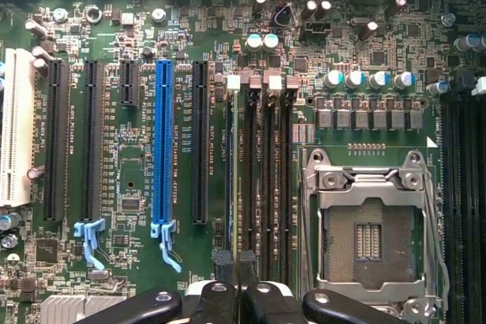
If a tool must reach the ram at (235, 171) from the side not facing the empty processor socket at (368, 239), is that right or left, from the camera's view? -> left
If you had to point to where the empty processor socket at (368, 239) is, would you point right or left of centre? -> right
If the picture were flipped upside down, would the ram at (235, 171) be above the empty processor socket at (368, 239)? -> no
